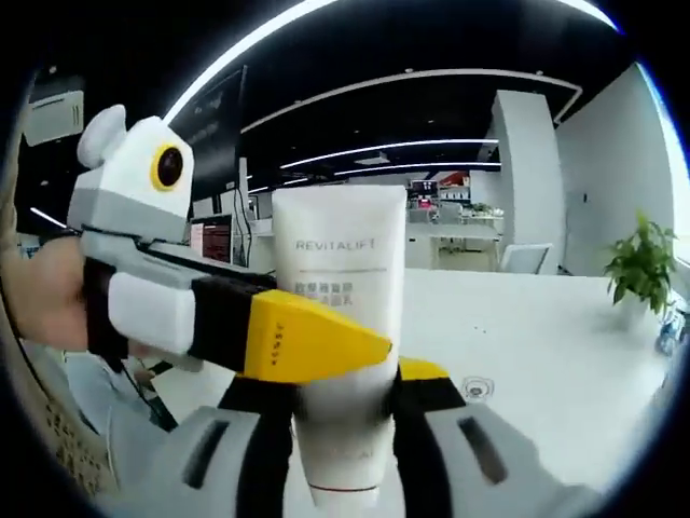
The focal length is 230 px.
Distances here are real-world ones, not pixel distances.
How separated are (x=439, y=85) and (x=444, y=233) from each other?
2011 millimetres

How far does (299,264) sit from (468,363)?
20.29 inches

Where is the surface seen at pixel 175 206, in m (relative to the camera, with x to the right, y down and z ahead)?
(-0.099, -0.030, 0.105)

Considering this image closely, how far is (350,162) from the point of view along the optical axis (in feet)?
18.490

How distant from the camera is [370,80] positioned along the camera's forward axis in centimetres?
218.4

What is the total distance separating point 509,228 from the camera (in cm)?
217.9

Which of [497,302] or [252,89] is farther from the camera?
[252,89]

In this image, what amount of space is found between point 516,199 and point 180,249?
2.821 meters

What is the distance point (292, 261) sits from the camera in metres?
0.086

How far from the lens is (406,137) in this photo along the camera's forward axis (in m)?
4.216

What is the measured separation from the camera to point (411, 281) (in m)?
1.015

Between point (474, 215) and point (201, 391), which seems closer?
point (201, 391)

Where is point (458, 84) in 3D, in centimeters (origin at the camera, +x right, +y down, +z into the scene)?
(150.9, -225.9, 202.6)

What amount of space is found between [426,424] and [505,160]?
3060 mm

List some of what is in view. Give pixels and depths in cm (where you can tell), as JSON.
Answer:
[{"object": "white tube", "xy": [343, 248], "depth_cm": 8.7}, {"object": "potted plant", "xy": [638, 264]}, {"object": "table", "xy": [539, 345]}]

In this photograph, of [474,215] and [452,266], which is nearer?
[452,266]

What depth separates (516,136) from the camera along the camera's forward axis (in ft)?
5.620

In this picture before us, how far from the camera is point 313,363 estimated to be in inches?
2.38
